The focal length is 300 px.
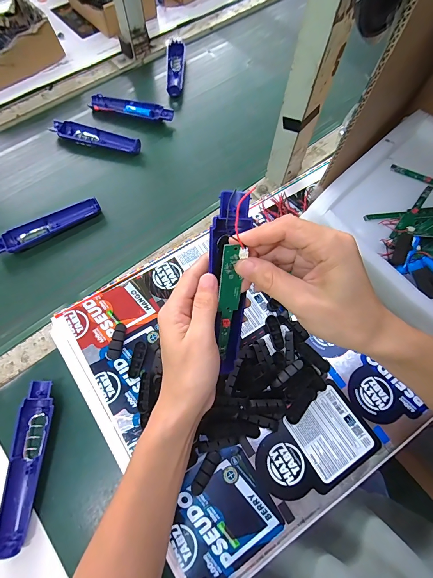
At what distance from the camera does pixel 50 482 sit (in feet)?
1.152

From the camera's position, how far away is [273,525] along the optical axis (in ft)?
1.073

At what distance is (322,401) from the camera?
37.9 cm

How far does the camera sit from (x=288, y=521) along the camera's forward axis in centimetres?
32.9

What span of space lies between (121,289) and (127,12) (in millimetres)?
554

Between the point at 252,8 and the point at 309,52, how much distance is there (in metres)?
0.595

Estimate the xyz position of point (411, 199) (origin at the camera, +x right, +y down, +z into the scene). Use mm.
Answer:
(298, -136, 457)

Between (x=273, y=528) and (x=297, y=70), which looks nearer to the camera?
(x=273, y=528)

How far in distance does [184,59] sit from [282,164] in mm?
400

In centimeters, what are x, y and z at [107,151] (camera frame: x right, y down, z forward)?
(-20.2, -25.5, 55.5)

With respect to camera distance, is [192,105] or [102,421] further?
[192,105]

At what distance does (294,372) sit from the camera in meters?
0.365

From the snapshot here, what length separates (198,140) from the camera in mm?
584

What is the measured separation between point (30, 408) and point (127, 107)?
54.6 cm

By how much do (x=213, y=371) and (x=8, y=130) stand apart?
2.085ft

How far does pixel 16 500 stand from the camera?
336mm

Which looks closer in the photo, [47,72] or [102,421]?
[102,421]

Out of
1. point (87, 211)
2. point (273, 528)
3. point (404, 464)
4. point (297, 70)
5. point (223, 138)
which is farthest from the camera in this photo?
point (404, 464)

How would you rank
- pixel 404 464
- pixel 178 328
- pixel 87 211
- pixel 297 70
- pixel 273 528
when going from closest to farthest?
1. pixel 178 328
2. pixel 273 528
3. pixel 297 70
4. pixel 87 211
5. pixel 404 464

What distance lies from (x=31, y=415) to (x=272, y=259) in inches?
13.75

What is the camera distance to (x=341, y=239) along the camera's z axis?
209 mm

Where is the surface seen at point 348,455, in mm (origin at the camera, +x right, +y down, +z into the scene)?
(156, 197, 354)

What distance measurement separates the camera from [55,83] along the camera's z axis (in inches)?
24.55
